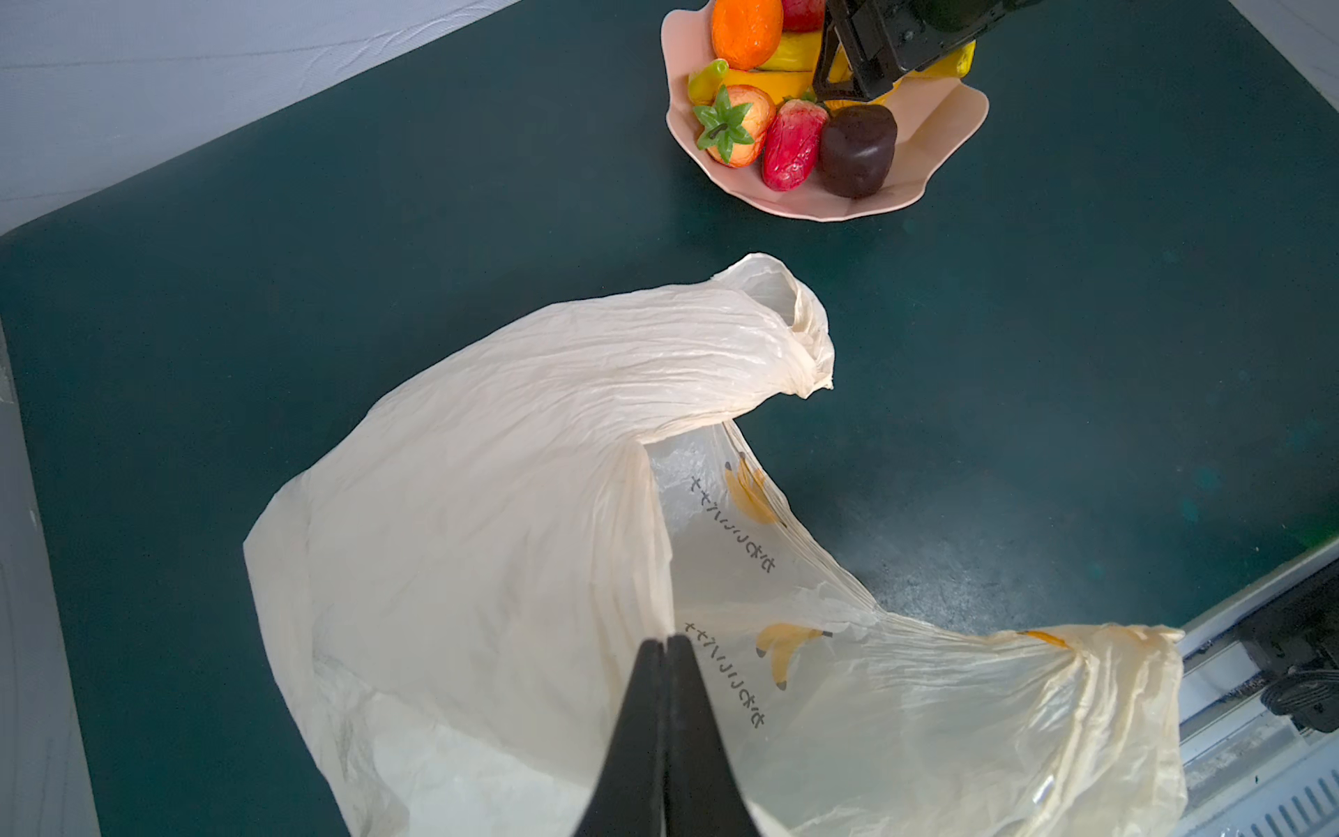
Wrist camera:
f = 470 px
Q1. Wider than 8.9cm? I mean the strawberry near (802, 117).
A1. no

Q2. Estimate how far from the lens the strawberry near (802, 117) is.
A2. 36cm

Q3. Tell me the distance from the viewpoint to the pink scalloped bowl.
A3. 37cm

